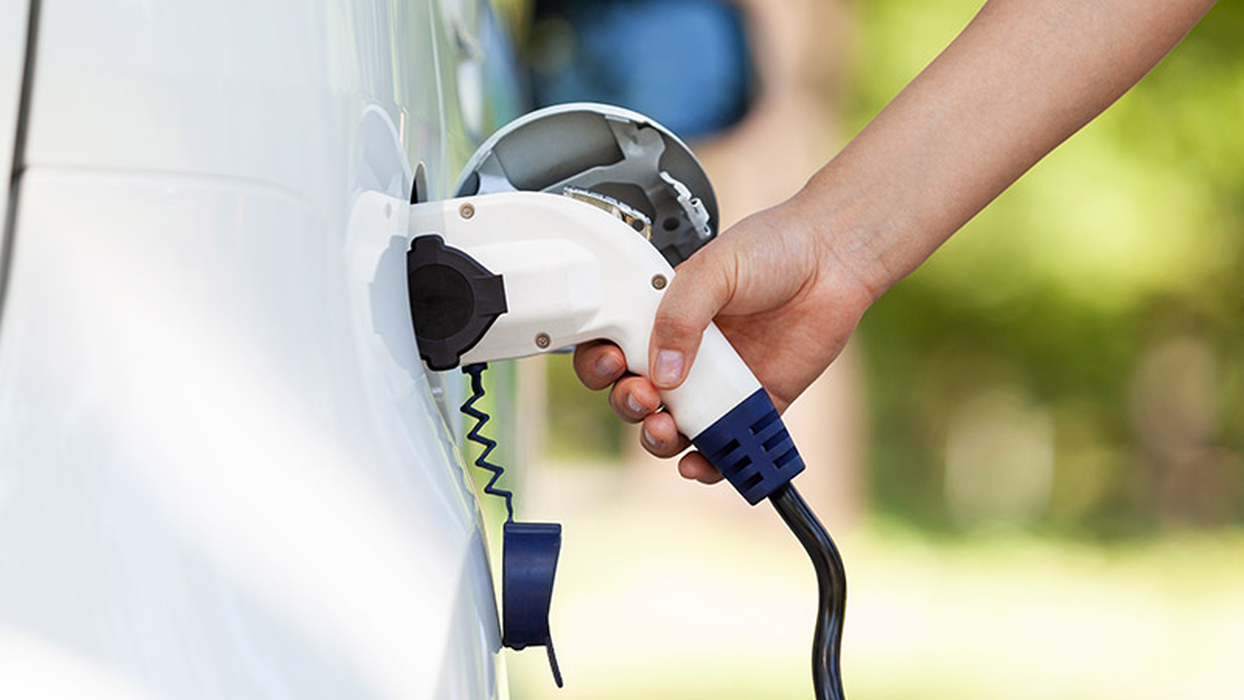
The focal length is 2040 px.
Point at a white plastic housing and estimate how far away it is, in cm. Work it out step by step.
Location: (580, 291)
Endpoints: (419, 204), (745, 397)
Span in pixels = √((745 - 419)² + (397 - 204)²) = 379 px
Real span ≈ 15.6 cm
Distance from the camera = focal length · real span / span in pixels = 2040 · 15.6 / 379 = 84.0 cm
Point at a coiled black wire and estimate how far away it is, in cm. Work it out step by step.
Location: (484, 441)
Endpoints: (468, 364), (506, 521)
Span in pixels = √((506 - 468)² + (521 - 364)²) = 162 px
Real span ≈ 6.9 cm
Distance from the camera = focal length · real span / span in pixels = 2040 · 6.9 / 162 = 86.9 cm
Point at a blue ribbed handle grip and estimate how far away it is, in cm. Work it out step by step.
Location: (751, 448)
Endpoints: (726, 414), (779, 487)
Span in pixels = √((779 - 726)² + (487 - 414)²) = 90 px
Real span ≈ 4.0 cm
Distance from the camera = focal length · real span / span in pixels = 2040 · 4.0 / 90 = 90.7 cm
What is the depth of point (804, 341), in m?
1.089
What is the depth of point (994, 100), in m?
0.982
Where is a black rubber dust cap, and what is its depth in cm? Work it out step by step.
Location: (450, 301)
Endpoints: (437, 235), (457, 364)
Span in pixels = √((457 - 437)² + (364 - 235)²) = 131 px
Real span ≈ 5.2 cm
Distance from the camera = focal length · real span / span in pixels = 2040 · 5.2 / 131 = 81.0 cm
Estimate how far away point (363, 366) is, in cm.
69.2
